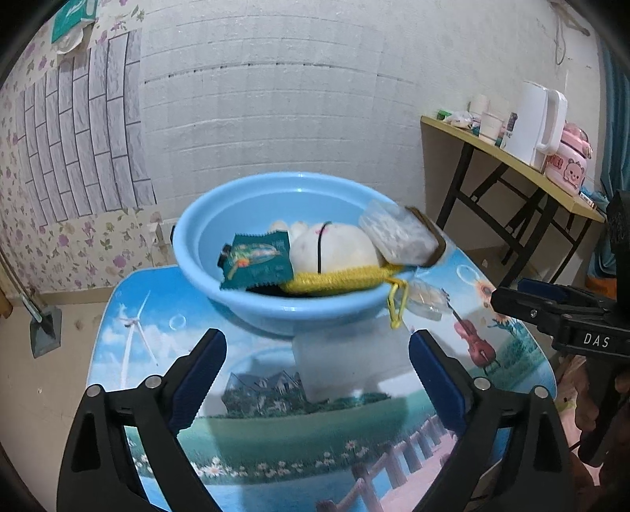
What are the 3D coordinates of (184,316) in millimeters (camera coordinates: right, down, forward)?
(-152, 61, 245)

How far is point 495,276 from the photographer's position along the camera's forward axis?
119.3cm

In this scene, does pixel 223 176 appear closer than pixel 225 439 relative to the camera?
No

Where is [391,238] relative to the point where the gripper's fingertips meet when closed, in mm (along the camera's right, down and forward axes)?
(53, -53, 32)

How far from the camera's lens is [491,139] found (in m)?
0.464

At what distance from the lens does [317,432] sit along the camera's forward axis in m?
0.167

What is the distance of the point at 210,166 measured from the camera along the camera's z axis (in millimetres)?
632

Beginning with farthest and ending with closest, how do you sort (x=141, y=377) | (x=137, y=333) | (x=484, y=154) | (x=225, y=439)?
(x=484, y=154) > (x=137, y=333) > (x=141, y=377) > (x=225, y=439)

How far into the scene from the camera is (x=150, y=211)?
2.153 ft

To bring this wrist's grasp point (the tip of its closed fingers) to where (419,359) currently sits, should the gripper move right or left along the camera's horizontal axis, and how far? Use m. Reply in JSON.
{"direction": "right", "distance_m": 0.047}

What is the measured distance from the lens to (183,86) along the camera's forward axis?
444 millimetres

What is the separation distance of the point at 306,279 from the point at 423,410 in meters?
0.170

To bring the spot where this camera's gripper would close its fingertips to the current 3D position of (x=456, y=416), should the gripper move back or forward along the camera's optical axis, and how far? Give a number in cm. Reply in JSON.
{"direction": "back", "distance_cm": 7.2}

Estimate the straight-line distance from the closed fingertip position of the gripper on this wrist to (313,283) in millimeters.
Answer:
35

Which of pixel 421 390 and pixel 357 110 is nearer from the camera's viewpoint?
pixel 421 390

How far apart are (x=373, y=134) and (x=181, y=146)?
1.945ft

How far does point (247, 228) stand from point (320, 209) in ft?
0.353

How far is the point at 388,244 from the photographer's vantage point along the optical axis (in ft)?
0.538

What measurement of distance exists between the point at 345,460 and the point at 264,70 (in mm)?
772

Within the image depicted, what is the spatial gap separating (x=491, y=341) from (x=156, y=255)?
3.258 ft

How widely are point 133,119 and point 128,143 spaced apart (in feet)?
0.248

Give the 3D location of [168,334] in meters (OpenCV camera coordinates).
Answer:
(-0.164, 0.078, 0.223)

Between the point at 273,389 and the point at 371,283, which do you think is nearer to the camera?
the point at 371,283

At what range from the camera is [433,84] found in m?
0.579

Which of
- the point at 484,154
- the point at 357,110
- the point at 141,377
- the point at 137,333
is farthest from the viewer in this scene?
the point at 484,154

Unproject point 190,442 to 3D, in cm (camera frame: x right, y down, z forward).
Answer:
(-10.7, 15.2, 14.3)

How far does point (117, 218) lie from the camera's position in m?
0.624
